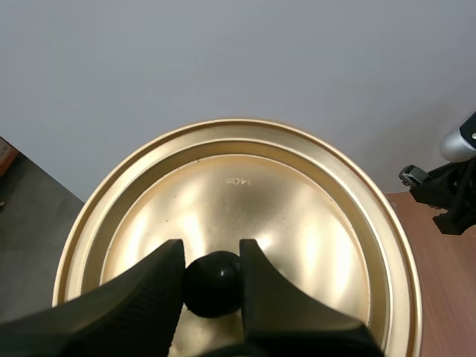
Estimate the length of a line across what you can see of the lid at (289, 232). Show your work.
Real size ≈ 14.9 cm
Edge pixels: (87, 201), (410, 251)
Apparent size = √((410 − 87)² + (251 − 201)²) = 327 px
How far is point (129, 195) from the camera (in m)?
0.149
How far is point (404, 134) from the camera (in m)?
0.442
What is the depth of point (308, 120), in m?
0.425
